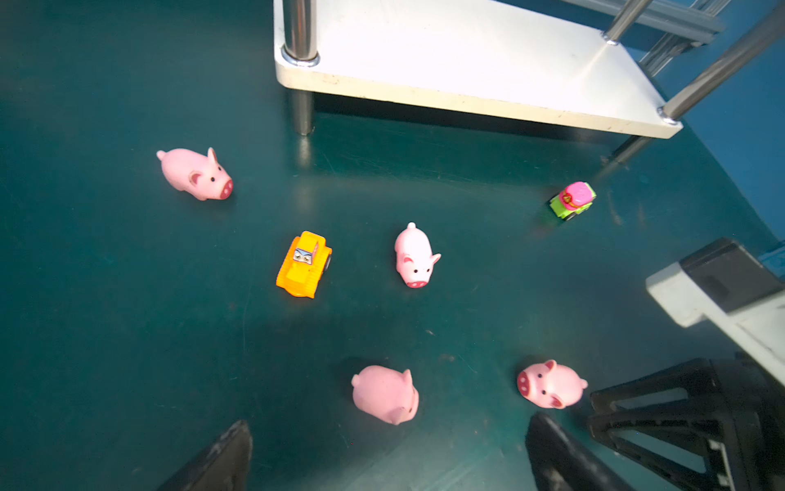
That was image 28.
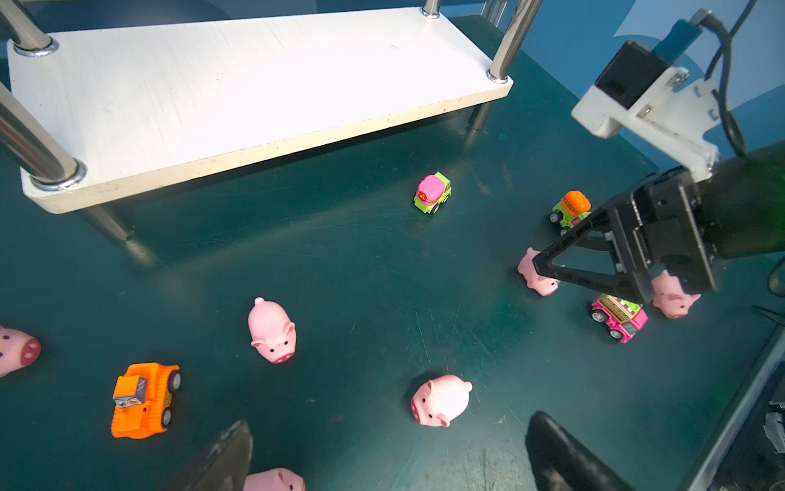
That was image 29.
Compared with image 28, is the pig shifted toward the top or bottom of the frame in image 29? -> bottom
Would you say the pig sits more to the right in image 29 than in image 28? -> yes
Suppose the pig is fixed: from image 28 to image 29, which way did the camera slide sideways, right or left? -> left
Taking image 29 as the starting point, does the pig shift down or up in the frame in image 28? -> up
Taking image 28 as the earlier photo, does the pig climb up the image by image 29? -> no
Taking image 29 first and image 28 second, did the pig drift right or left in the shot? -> left
